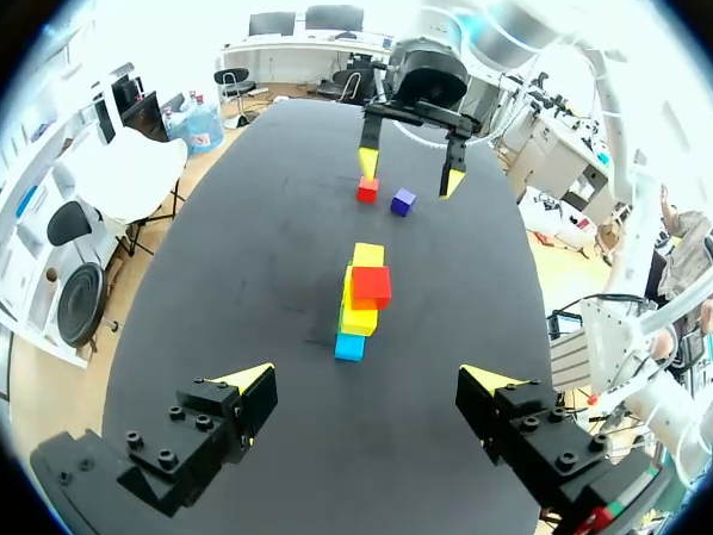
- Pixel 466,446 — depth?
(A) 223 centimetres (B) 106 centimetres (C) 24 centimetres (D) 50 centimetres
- (C) 24 centimetres
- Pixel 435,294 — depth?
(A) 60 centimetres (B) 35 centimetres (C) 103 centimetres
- (B) 35 centimetres
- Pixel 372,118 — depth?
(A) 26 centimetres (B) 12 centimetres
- (A) 26 centimetres
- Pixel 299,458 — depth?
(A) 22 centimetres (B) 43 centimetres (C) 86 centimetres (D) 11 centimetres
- (A) 22 centimetres
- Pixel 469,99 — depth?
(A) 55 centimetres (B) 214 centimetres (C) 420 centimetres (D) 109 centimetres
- (B) 214 centimetres
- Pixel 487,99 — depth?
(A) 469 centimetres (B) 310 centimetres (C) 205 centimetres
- (C) 205 centimetres
